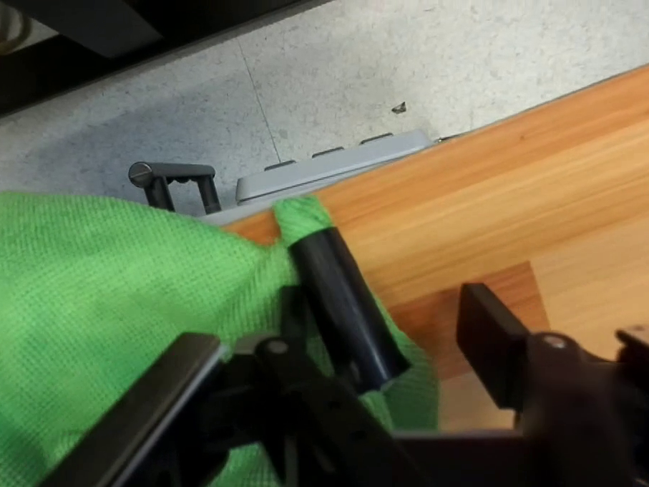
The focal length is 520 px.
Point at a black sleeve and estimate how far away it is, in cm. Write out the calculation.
Position in the image: (346, 308)
Edges: (304, 238), (382, 387)
Apparent size = √((382 − 304)² + (387 − 238)²) = 168 px
Real size ≈ 5.4 cm
Depth = focal length × real size ÷ apparent size = 520 × 5.4 ÷ 168 = 16.7 cm
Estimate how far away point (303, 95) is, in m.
0.74
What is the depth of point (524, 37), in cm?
71.4
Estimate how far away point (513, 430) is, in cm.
10.2
